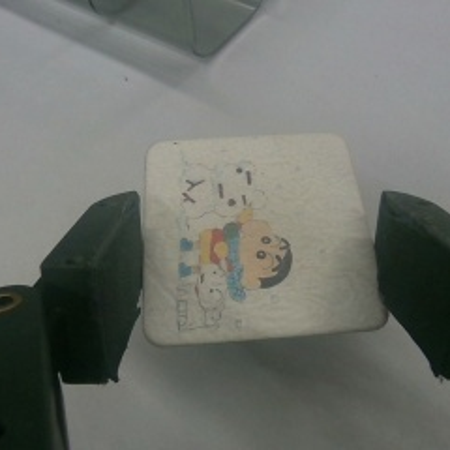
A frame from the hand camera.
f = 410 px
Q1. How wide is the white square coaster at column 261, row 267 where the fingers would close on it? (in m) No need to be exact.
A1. 0.05 m

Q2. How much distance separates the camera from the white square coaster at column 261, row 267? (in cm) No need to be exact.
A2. 9 cm

